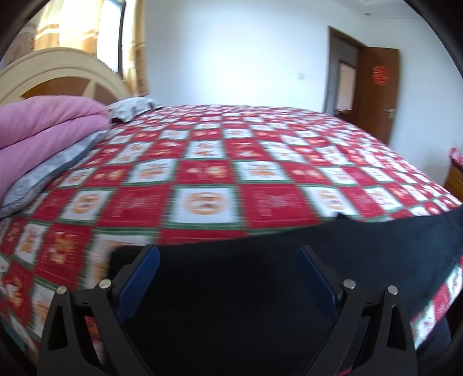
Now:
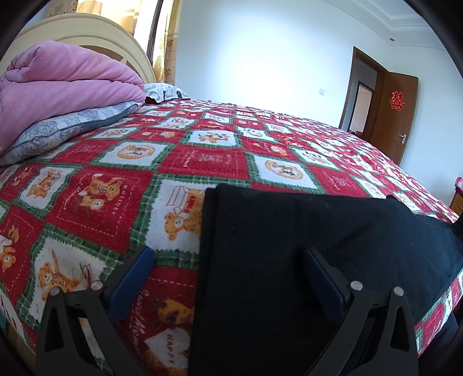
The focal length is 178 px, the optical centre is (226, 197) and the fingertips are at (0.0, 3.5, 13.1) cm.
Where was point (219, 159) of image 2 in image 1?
[144, 203]
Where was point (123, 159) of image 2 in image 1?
[75, 214]
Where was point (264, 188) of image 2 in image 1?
[168, 235]
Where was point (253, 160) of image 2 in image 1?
[174, 198]
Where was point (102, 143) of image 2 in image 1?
[65, 194]
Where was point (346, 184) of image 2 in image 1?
[285, 203]
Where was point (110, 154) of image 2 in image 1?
[68, 208]
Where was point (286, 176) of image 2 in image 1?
[201, 212]
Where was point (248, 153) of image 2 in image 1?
[174, 189]
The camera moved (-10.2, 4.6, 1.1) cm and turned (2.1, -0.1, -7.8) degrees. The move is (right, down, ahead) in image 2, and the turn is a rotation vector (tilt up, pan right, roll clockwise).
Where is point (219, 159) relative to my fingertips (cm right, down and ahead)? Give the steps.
Match in image 1: (144, 203)
Lens distortion: too large to triangulate
Depth ≈ 21.1 cm
Right of the camera = (x − centre x) × depth / focal length = (219 − 226) × 21.1 / 178 = -0.8 cm
Down from the camera = (y − centre y) × depth / focal length = (159 − 197) × 21.1 / 178 = -4.5 cm
From the fingertips = (right, down, depth) − fingertips = (-0.8, -4.5, 21.1) − (0.0, 3.5, 13.1) = (-0.8, -8.0, 8.0) cm
Between the fingers? no
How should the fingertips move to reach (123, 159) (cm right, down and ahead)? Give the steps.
Match in image 1: (75, 214)
Lens distortion: too large to triangulate
Depth ≈ 18.2 cm
Right of the camera ≈ -12.2 cm
Down from the camera ≈ -4.5 cm
From the fingertips = (right, down, depth) − fingertips = (-12.2, -4.5, 18.2) − (0.0, 3.5, 13.1) = (-12.2, -8.0, 5.1) cm
Between the fingers? no
